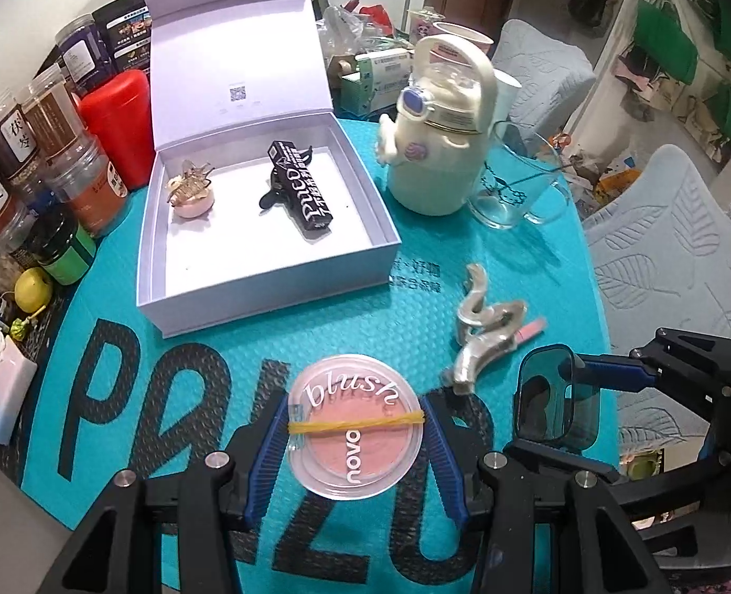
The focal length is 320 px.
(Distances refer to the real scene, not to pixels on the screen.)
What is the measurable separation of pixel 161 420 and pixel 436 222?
346 millimetres

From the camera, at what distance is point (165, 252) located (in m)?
0.29

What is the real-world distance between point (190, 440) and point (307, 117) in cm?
37.0

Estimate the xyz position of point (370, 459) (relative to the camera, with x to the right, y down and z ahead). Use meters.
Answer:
(0.002, 0.059, 0.106)

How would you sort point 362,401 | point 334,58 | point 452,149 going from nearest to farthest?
point 362,401, point 452,149, point 334,58

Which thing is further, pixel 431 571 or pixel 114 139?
pixel 114 139

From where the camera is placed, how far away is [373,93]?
421 millimetres

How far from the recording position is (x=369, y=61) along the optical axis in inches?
14.64

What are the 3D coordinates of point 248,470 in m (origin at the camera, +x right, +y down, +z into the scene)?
(-0.030, 0.045, 0.072)

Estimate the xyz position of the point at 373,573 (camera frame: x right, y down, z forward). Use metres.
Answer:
(0.009, 0.211, 0.179)

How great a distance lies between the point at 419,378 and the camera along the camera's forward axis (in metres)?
0.26

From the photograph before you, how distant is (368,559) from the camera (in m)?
0.18

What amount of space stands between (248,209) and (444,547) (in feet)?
1.25

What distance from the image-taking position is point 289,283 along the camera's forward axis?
0.26 m

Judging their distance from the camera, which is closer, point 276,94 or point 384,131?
point 384,131

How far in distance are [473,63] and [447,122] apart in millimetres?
62

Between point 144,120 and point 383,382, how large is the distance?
0.41m

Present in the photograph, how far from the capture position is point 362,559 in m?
0.18

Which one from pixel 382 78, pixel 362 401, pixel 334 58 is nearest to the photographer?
pixel 362 401

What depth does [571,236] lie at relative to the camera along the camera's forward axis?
37.4 centimetres

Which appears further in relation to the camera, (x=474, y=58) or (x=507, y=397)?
(x=507, y=397)

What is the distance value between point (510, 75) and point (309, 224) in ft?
2.39

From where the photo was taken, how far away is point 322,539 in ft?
0.62
